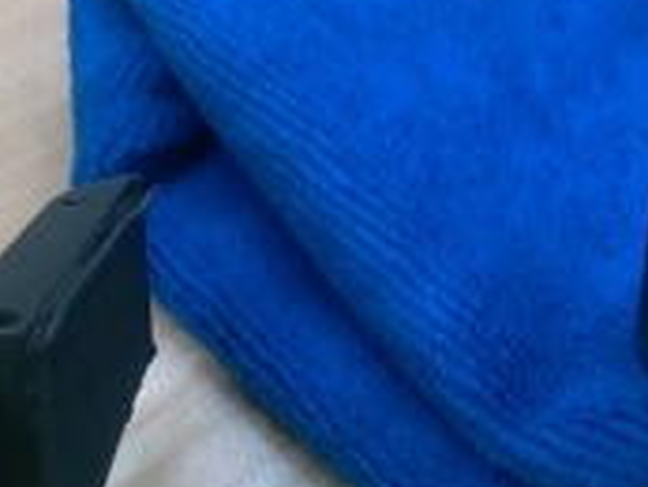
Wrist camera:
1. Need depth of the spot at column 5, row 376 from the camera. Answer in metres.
0.066
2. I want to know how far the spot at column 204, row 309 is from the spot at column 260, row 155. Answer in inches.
1.0
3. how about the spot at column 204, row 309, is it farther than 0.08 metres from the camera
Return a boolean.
True
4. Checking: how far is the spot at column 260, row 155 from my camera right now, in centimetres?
11.7
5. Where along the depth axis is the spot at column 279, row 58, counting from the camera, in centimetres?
12.1
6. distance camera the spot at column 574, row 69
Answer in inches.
5.6
